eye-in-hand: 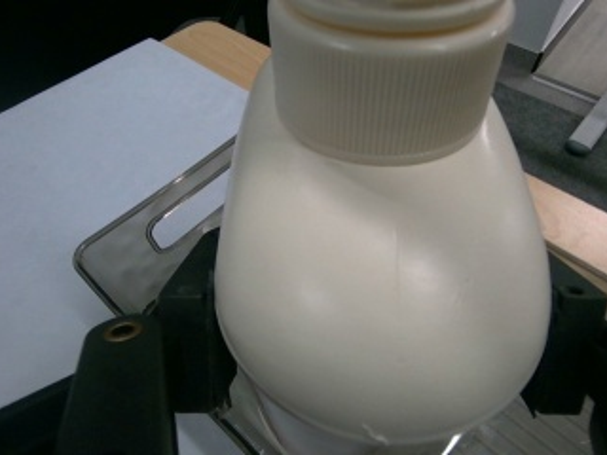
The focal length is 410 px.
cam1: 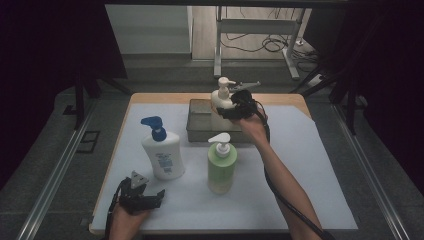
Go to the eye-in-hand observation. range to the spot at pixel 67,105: 38.7 centimetres
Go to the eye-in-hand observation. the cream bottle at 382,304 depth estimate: 5.9 centimetres
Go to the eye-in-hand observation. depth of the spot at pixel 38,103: 39.0 centimetres
